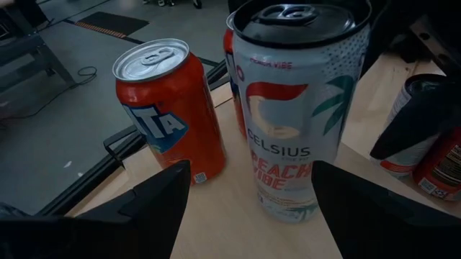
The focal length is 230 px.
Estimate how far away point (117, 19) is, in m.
3.476
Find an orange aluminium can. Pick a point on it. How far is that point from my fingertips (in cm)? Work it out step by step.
Where the fingertips would meet: pixel (253, 172), depth ≈ 11.0 cm
Orange aluminium can: pixel (162, 85), depth ≈ 14.9 cm
Forward = object depth - fingertip depth = 14.9 - 11.0 = 3.9 cm
Right of the fingertips ≈ -5.5 cm
Down from the fingertips ≈ -4.8 cm
Straight-line distance = √(forward² + right² + down²) = √(3.9² + (-5.5)² + (-4.8)²) = 8.3 cm
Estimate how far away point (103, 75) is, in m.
2.432
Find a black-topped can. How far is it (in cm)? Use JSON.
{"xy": [301, 38], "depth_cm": 8.9}
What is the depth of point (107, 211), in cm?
6.0
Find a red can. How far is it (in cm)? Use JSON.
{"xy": [437, 172], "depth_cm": 29.4}
